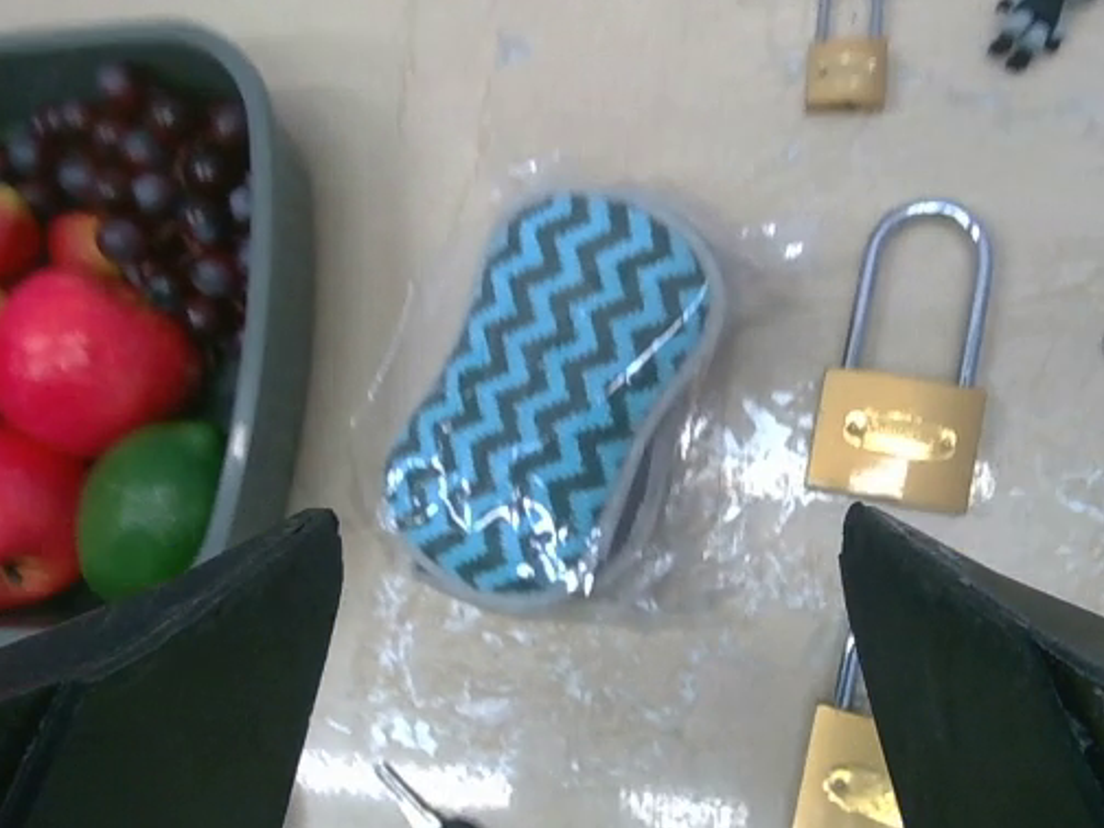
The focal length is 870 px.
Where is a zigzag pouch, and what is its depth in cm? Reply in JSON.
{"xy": [526, 472], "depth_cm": 29.1}
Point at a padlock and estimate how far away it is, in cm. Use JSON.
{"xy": [897, 439], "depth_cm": 30.5}
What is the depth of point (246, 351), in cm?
31.6
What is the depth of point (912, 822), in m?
0.114
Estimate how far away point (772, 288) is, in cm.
33.8
